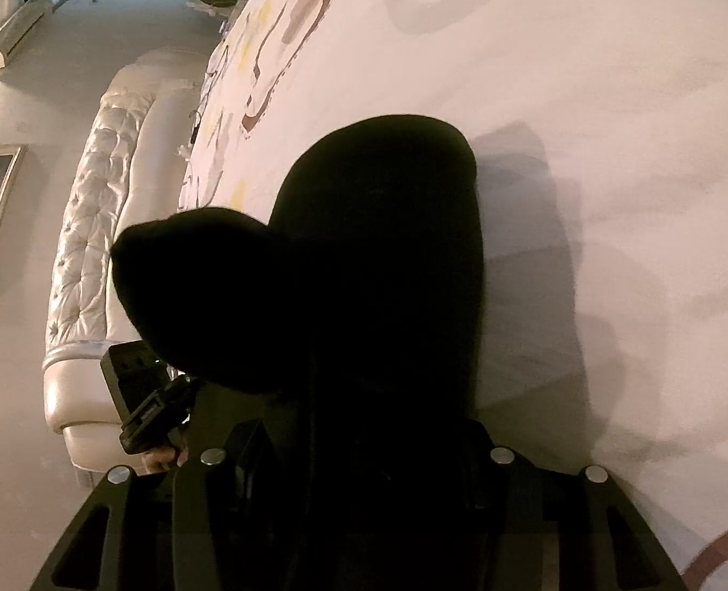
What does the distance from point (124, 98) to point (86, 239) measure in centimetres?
73.5

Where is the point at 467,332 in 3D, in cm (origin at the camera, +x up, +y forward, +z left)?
(-1.2, 10.4, -3.4)

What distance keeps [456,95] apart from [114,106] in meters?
1.73

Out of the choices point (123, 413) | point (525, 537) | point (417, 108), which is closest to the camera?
point (525, 537)

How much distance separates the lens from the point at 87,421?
2.588 ft

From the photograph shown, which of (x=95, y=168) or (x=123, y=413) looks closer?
(x=123, y=413)

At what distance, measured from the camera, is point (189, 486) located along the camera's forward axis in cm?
6.2

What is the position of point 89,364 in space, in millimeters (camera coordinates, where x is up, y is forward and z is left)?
(-222, 810, 933)

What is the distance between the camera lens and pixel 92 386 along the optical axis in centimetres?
79.9

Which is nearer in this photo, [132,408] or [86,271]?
[132,408]

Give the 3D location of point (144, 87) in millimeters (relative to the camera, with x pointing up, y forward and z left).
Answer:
(1009, 1066, 1031)

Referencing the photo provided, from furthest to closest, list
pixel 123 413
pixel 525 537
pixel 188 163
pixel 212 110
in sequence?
pixel 188 163
pixel 212 110
pixel 123 413
pixel 525 537

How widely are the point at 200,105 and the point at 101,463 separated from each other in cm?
145.5

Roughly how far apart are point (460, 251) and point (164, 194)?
1.29 metres

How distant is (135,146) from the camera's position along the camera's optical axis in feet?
3.42

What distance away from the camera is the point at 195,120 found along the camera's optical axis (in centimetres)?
111.4

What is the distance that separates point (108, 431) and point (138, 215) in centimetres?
80.6

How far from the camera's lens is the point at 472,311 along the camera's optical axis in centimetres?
10.4

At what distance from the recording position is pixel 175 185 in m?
1.07

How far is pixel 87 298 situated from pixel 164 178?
54.5 cm

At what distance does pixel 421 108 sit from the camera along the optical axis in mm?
116

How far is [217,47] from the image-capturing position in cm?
117.6

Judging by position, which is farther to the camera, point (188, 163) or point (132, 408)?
point (188, 163)
